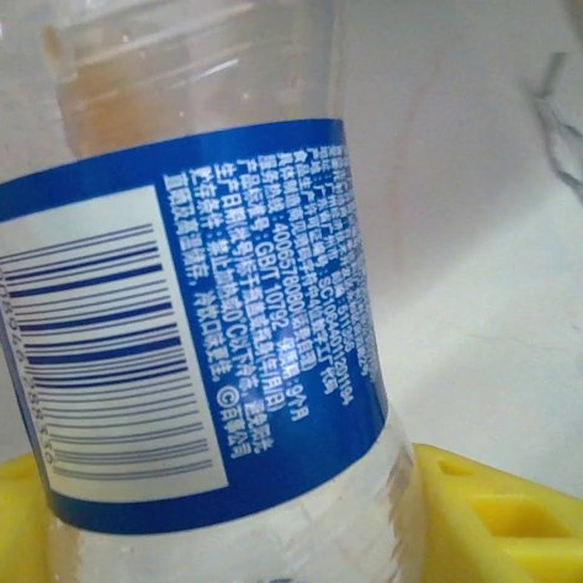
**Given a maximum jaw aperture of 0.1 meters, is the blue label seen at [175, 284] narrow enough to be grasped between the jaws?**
yes

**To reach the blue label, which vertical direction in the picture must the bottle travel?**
down

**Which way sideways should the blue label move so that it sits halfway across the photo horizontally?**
right

